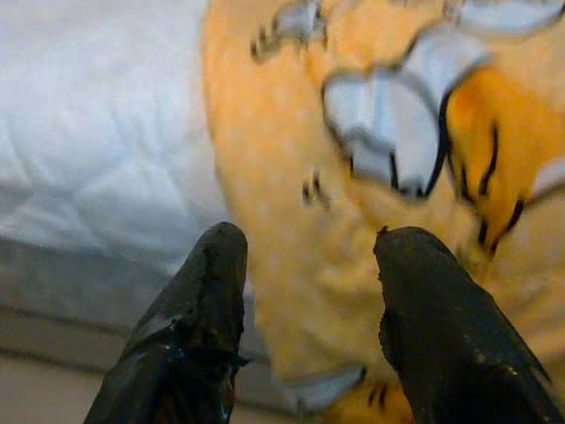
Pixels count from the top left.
Would point column 345, row 402 be more than 0.2 meters from the camera in this shot?
Answer:
Yep
Would point column 174, row 205 be more than 0.2 meters from the camera in this shot?
Answer:
Yep
Would point column 335, row 153 be more than 0.2 meters from the camera in this shot?
Answer:
Yep
Would point column 395, row 413 be more than 0.31 meters from the camera in this shot?
Answer:
Yep
Would point column 309, row 280 be more than 0.2 meters from the camera in this shot?
Answer:
Yep
Would point column 547, row 275 be more than 0.1 meters from the camera in this shot?
Answer:
Yep
how far away is point column 536, row 341 from the camera in this shot
Answer:
About 0.277 meters
What is the distance between point column 335, row 153 and point column 345, row 402, measured point to point?
Answer:
About 0.271 meters
